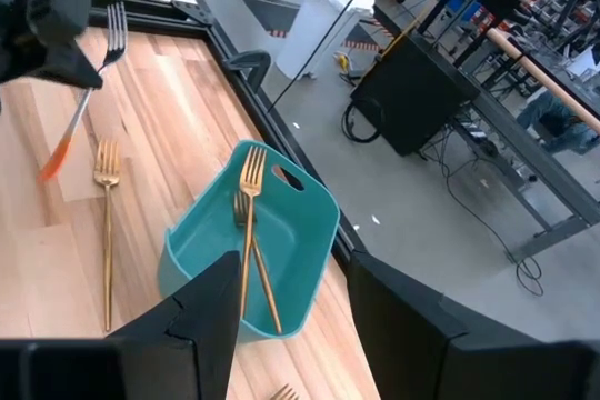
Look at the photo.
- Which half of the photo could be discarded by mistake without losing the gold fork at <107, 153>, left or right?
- Right
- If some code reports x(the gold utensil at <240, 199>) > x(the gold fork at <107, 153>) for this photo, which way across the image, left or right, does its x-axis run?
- Right
